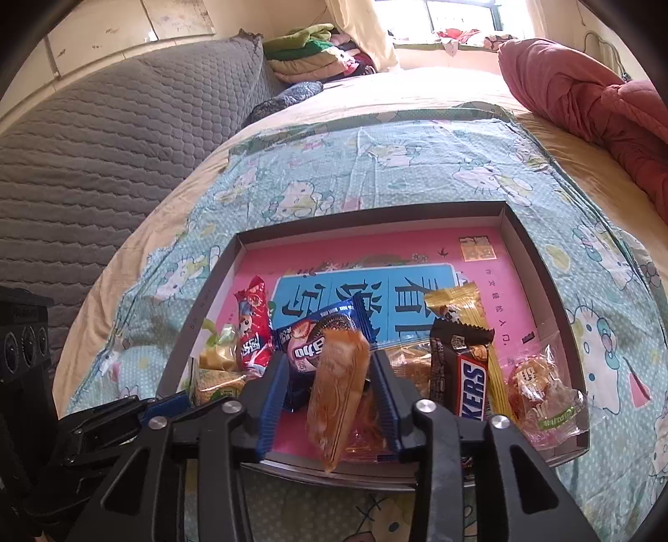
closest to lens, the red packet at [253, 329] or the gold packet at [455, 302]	The gold packet.
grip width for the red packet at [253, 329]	25 mm.
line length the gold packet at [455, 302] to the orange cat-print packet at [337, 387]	90 mm.
